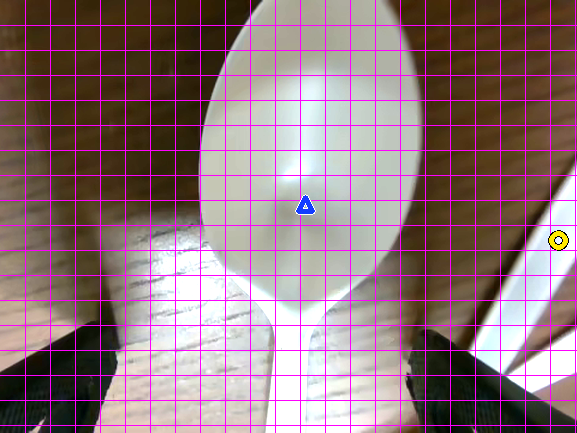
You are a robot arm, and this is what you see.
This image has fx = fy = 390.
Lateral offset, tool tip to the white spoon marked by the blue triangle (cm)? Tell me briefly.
From here, 0.9 centimetres to the right.
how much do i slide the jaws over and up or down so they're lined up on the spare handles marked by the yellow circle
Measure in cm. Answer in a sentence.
Move the gripper 6.7 centimetres to the right and 3.0 centimetres up.
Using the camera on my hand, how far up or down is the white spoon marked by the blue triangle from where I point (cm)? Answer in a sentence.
It's 4.1 centimetres up.
